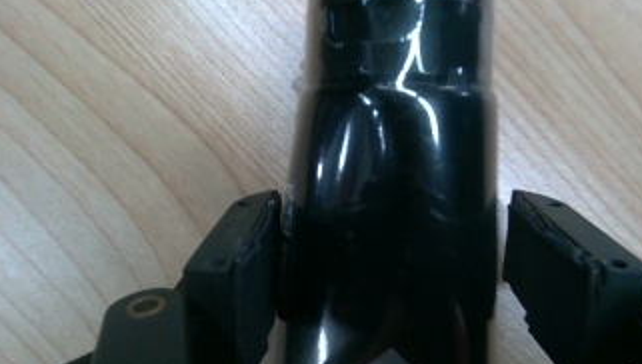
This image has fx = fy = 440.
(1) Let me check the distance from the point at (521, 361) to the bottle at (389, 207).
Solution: It's about 6.3 centimeters.
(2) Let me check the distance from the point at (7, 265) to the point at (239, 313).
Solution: It's about 7.5 centimeters.
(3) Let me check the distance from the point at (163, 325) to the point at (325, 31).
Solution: It's about 5.6 centimeters.
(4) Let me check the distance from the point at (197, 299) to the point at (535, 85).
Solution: It's about 9.4 centimeters.
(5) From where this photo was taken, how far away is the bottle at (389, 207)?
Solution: Close to 7.5 centimeters.
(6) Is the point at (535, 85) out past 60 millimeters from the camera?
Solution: Yes
